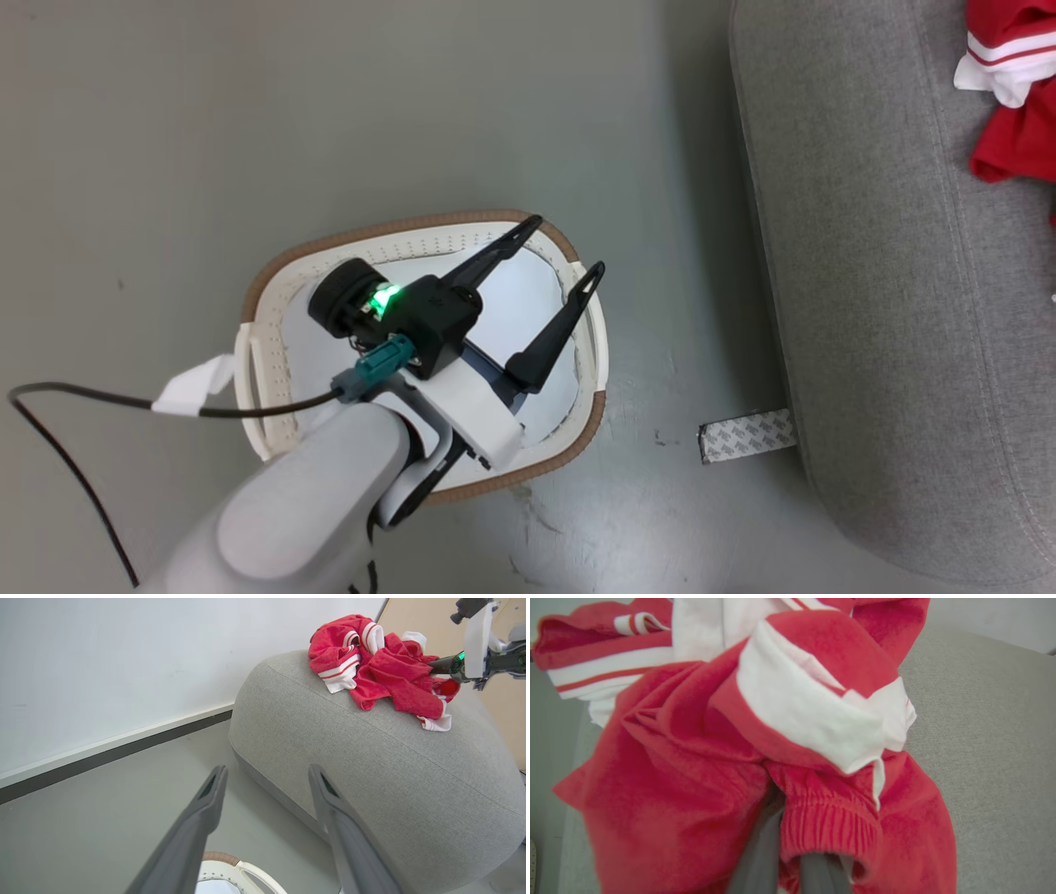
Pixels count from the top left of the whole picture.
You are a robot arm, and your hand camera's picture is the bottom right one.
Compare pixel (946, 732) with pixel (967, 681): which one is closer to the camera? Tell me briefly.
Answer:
Closer: pixel (946, 732)
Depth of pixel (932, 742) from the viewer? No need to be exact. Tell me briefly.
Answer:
Maybe 152 mm.
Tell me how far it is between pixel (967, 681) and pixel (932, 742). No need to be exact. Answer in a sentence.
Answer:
They're about 106 mm apart.
